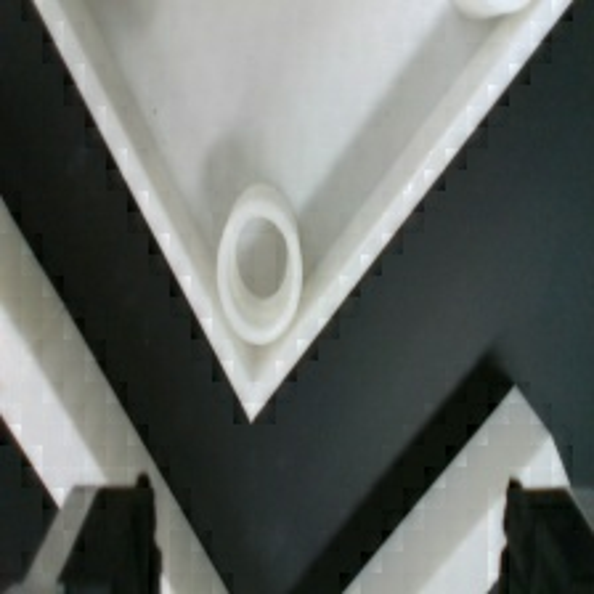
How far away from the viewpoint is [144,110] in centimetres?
16.8

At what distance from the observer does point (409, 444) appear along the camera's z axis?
0.669 ft

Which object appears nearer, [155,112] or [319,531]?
[155,112]

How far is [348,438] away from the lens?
0.20 meters

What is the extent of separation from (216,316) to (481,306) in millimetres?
122

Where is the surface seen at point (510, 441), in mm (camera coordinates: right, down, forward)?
(93, 37, 187)

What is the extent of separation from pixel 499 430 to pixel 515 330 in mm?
28

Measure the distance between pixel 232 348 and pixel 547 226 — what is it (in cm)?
14.5

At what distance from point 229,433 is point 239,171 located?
0.230ft

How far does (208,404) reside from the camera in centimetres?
19.4

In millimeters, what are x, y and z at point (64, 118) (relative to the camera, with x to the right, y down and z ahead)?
(-95, -39, 169)

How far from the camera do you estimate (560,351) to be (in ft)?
0.66

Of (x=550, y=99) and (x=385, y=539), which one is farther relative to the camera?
(x=385, y=539)

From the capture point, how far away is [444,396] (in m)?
0.20

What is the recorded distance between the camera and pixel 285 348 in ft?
0.52

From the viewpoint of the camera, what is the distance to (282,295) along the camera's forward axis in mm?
163

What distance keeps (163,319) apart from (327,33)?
99 mm

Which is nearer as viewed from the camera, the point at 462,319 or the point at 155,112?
the point at 155,112

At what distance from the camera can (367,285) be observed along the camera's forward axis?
7.39 inches

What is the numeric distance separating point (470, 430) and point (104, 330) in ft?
0.57

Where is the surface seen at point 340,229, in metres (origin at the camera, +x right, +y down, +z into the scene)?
(0.017, -0.015, 0.180)
